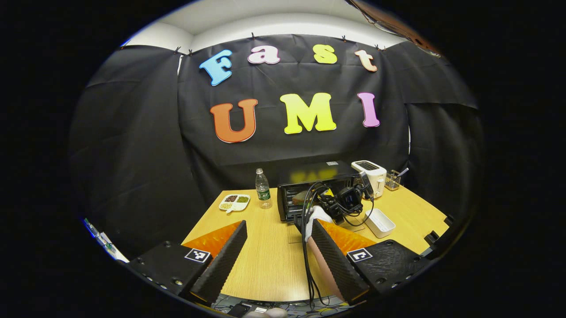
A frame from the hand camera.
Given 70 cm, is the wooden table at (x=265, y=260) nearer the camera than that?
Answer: yep
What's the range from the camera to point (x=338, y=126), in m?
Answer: Around 0.831 m.
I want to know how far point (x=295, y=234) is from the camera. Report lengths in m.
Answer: Estimated at 0.445 m.
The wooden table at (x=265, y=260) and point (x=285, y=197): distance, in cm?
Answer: Close to 26.1 cm.
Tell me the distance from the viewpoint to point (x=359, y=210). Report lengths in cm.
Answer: The camera is 30.7 cm from point (x=359, y=210).
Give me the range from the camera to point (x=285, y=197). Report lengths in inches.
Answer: Roughly 19.2 in.
